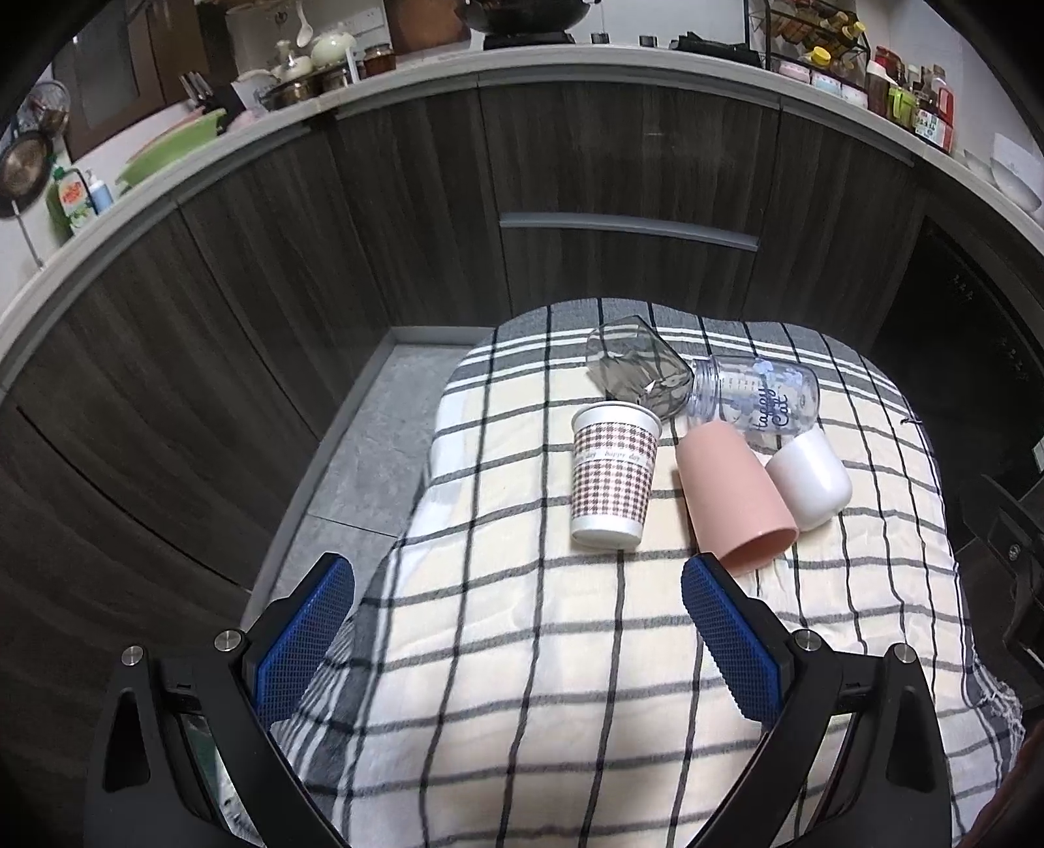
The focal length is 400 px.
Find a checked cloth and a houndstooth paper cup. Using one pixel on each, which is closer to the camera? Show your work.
Checked cloth: pixel (522, 685), depth ≈ 23.8 cm
Houndstooth paper cup: pixel (612, 475), depth ≈ 26.8 cm
Comparison: 23.8 < 26.8
Closer to the camera: checked cloth
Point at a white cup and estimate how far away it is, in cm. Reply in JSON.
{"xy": [811, 478], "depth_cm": 24.8}
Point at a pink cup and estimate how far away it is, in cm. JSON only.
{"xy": [735, 496], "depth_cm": 24.0}
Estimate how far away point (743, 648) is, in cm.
6.9
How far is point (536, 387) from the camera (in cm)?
40.1
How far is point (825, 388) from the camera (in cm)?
36.3
